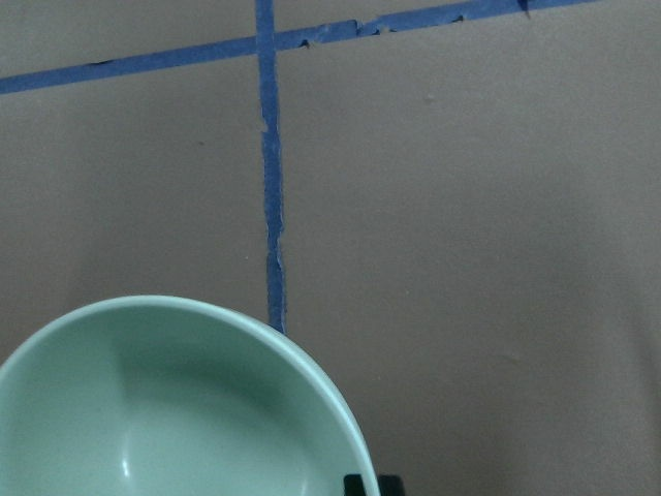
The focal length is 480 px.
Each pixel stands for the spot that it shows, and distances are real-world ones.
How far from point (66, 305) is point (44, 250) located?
0.034 metres

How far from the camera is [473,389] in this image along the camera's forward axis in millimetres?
216

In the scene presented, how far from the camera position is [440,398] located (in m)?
0.218

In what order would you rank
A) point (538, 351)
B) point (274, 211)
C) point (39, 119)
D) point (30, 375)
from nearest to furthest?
1. point (30, 375)
2. point (538, 351)
3. point (274, 211)
4. point (39, 119)

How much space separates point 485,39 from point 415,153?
6.4cm

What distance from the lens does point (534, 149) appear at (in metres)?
0.221

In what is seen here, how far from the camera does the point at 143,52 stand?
0.863 ft

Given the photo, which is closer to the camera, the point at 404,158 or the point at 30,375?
the point at 30,375

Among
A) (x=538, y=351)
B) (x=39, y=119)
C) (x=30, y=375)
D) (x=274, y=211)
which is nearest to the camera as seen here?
(x=30, y=375)

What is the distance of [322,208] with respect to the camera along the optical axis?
23.6 cm

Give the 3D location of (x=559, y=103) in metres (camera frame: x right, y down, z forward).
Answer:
(0.105, -0.066, 0.221)

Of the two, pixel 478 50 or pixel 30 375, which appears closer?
pixel 30 375

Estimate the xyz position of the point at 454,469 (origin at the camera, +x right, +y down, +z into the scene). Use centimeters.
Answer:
(5.5, 10.0, 21.4)

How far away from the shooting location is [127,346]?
179mm

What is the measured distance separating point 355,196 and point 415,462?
0.416ft

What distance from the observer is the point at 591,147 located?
0.217m

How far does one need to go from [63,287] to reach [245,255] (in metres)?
0.105

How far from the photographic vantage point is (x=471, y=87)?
22.9 centimetres

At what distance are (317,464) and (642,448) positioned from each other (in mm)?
139

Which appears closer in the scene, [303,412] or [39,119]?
[303,412]

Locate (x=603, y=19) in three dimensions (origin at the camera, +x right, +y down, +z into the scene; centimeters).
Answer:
(12.6, -10.6, 22.1)

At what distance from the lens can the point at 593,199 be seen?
214 mm
